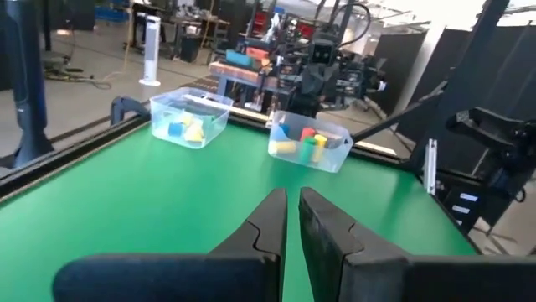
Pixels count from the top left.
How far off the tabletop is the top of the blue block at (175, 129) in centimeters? About 4.0 cm.
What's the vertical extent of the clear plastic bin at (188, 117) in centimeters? About 7.9 cm.
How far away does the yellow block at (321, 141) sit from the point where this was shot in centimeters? About 64.4 cm.
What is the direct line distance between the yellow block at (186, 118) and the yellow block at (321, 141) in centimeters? About 31.0 cm.
